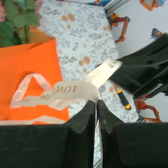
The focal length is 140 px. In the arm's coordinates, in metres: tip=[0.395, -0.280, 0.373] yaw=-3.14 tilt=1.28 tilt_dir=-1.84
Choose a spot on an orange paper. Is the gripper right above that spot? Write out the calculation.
Orange paper: at (5, 70)
Spot straight below the gripper: (19, 116)
Gap right in the image ≈ -0.056 m
Gap up in the image ≈ 0.116 m
Image right, in the arm's axes = (cos(yaw), sin(yaw)) = (cos(-3.14), sin(-3.14)) = (-1.000, -0.002)
Image up, in the arm's axes = (-sin(yaw), cos(yaw)) = (0.002, -1.000)
Move = gap right · image right + gap up · image up = -0.056 · (-1.000, -0.002) + 0.116 · (0.002, -1.000) = (0.056, -0.116) m
New position = tip + move = (0.395, -0.280) + (0.056, -0.116) = (0.451, -0.396) m
Length of the move = √(0.056² + (-0.116)²) = 0.129 m
Lined up (within 0.02 m)? 0.129 ≥ 0.02, so no
